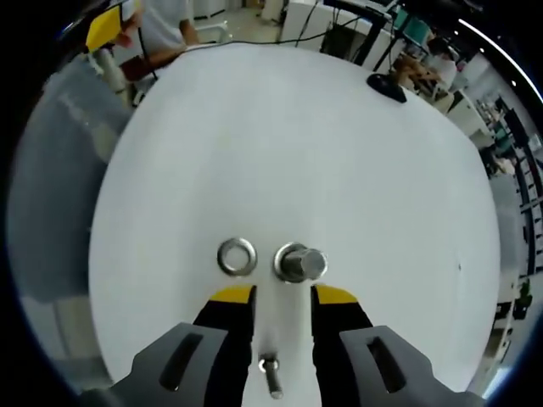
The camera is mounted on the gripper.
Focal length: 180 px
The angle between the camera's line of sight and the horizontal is 71 degrees.
